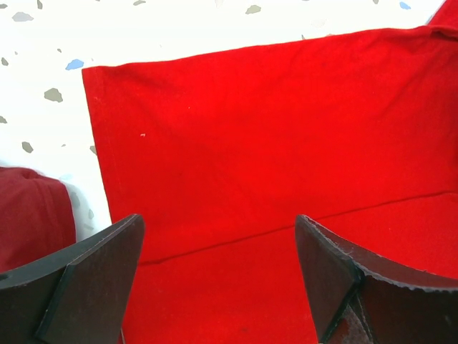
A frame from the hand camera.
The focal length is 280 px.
gripper tip distance to the red cloth seen at (333, 129) - 21.2 cm
